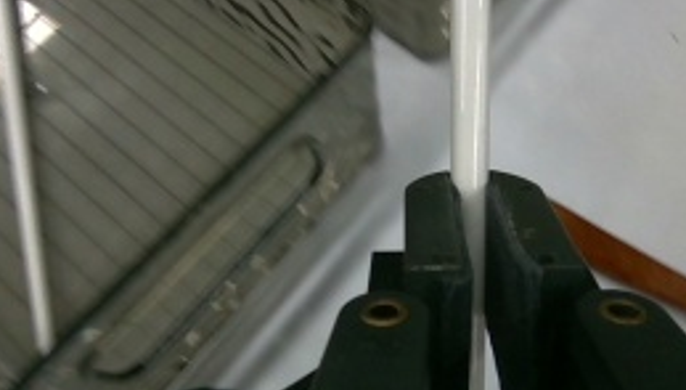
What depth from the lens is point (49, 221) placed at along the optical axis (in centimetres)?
23.0

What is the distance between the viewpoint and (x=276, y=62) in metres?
0.241

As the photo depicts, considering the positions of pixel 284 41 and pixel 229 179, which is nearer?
pixel 229 179

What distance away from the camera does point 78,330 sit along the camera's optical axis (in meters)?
0.137

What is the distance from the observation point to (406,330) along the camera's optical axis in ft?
0.222

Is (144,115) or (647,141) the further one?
(144,115)

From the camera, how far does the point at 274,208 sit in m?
0.177

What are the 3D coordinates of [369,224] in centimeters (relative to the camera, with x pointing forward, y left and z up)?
(21.6, -1.1, -1.1)

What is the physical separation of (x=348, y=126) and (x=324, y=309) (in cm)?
6.7

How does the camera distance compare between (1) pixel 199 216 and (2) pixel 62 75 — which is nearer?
(1) pixel 199 216

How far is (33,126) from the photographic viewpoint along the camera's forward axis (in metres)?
0.245

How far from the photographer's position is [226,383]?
8.04 inches

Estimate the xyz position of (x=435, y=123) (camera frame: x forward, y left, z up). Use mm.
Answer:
(226, -37, 28)

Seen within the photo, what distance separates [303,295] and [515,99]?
4.42 inches

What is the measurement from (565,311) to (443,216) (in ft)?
0.076

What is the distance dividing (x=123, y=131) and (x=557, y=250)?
0.203 meters

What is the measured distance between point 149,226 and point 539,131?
0.152m

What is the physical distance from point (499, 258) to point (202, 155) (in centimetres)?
16.8

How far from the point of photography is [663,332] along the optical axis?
62 millimetres

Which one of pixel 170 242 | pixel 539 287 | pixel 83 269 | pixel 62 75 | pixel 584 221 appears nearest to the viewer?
pixel 539 287

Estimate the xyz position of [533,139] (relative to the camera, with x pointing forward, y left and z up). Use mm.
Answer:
(218, -75, 22)

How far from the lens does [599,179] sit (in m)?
0.209

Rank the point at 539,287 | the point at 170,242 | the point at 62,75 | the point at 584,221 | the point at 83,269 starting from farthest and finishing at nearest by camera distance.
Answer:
the point at 62,75, the point at 83,269, the point at 584,221, the point at 170,242, the point at 539,287
